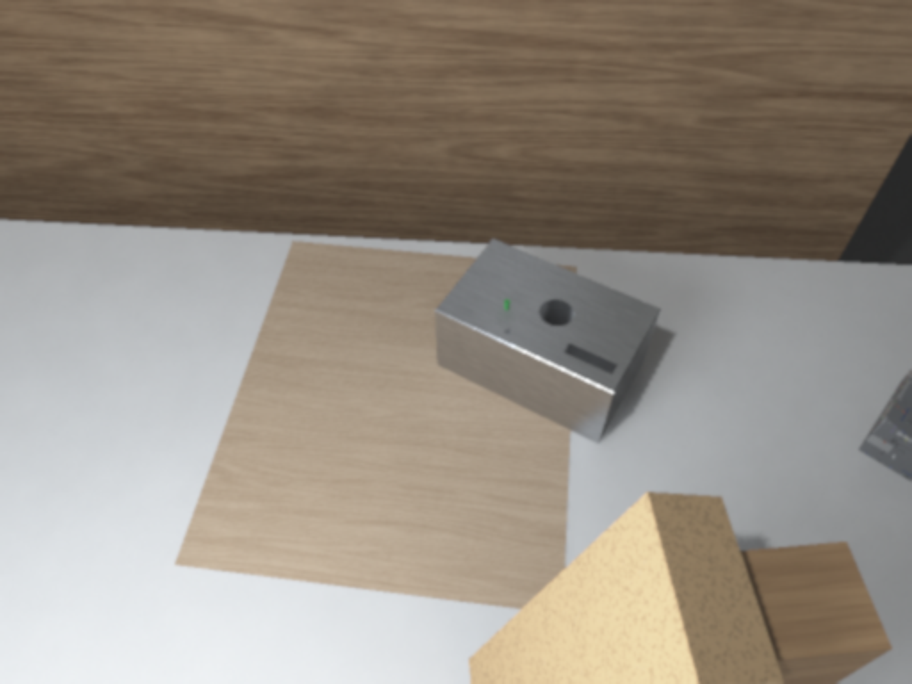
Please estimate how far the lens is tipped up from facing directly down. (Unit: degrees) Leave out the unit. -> 37
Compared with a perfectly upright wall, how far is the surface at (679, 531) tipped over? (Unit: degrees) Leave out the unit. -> 72
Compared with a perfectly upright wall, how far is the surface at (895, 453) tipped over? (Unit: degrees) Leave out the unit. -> 0
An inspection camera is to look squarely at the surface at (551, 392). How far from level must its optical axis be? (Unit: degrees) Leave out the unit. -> 0
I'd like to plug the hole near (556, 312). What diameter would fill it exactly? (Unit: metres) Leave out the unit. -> 0.029
